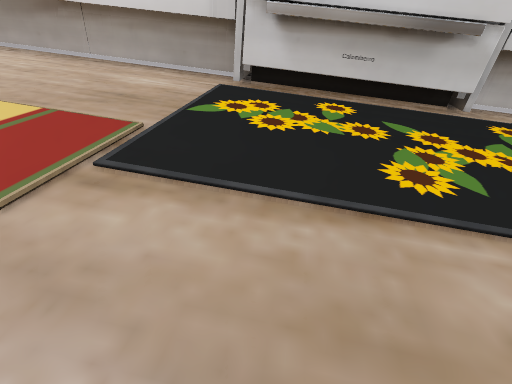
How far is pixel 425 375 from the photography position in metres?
0.151

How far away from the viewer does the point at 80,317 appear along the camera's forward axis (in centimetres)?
16.1

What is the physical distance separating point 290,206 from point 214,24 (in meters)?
0.735

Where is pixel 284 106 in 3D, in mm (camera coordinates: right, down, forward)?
(61, -183, 591)

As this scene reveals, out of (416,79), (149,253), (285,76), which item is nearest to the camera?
(149,253)

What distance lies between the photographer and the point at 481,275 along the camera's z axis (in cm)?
22.1

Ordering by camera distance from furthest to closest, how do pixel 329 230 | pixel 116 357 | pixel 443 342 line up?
pixel 329 230, pixel 443 342, pixel 116 357

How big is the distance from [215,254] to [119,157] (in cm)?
19.0

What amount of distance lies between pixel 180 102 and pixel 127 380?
0.513 meters

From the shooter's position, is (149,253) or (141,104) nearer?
(149,253)

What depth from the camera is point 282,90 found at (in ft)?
2.477

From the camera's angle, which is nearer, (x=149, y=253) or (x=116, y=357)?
(x=116, y=357)

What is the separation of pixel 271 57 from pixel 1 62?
2.307 ft

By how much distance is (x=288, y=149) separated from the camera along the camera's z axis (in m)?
0.391

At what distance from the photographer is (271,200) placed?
0.285 metres

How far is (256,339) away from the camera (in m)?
0.160

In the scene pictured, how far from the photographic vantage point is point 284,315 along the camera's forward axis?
174 mm

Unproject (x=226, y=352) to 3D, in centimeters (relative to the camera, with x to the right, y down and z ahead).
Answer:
(-1.6, 8.8, 15.2)

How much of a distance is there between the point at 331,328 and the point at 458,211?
0.216 m

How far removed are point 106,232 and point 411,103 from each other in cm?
82.7

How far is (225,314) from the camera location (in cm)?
17.1

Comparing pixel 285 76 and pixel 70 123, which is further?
pixel 285 76

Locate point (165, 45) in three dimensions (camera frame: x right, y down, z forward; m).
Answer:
(-0.278, -0.450, 0.849)
